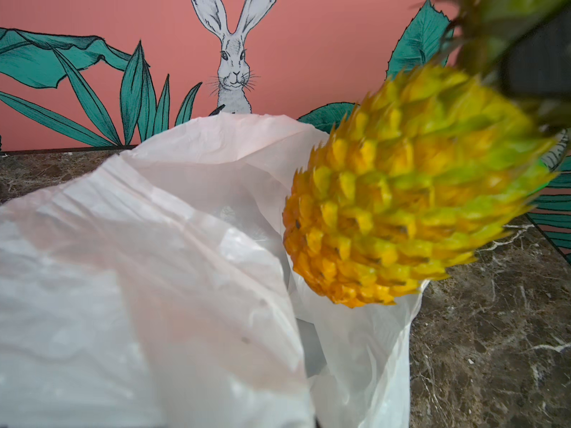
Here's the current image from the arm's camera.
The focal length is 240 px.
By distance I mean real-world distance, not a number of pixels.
what is distance between the spot at (369, 85) and the spot at (148, 15)
Use a full sentence.
In the real scene, the spot at (369, 85) and the spot at (148, 15) are separated by 474 mm, point to point.
Which one's further back, the spot at (335, 30) or the spot at (104, 51)? Use a full sentence.
Of the spot at (335, 30) and the spot at (104, 51), the more remote from the camera is the spot at (335, 30).
Tell which is farther away: the spot at (369, 85) or the spot at (487, 340). Use a full sentence.
For the spot at (369, 85) versus the spot at (487, 340), the deeper object is the spot at (369, 85).
the spot at (95, 16) or the spot at (17, 112) nearer to camera
Use a full sentence.
Looking at the spot at (95, 16) and the spot at (17, 112), what sits nearer the lens is the spot at (95, 16).
